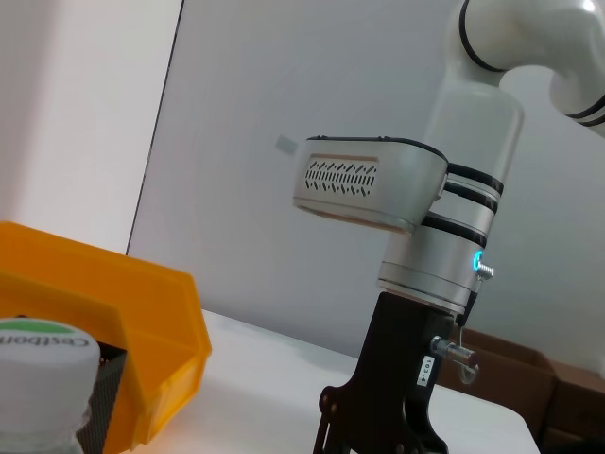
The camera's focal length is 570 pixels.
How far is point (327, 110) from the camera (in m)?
0.82
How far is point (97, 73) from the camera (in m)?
0.68
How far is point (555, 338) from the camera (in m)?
2.63
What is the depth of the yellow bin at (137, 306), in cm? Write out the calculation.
True size ≈ 19.7 cm
Edges: (47, 234), (180, 407)
Size in pixels = √((180 − 47)² + (407 − 234)²) = 218 px
Distance = focal length × true size ÷ size in pixels = 570 × 19.7 ÷ 218 = 51.5 cm
